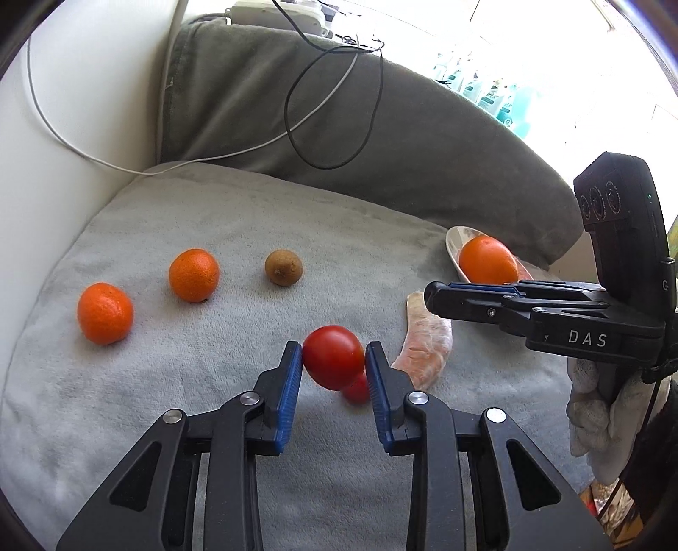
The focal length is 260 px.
point-to-point distance the large red tomato near <334, 357>–the brown round fruit near <283, 267>:
9.2cm
the grey cushion near <212, 212> depth estimate:
22.8cm
the point at <198, 282> distance to camera:
15.2cm
